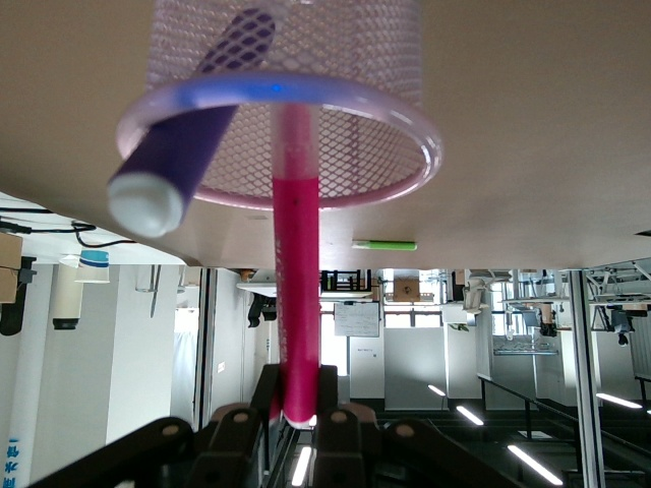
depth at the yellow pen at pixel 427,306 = No yellow pen visible
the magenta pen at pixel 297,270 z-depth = 129mm
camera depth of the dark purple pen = 83mm
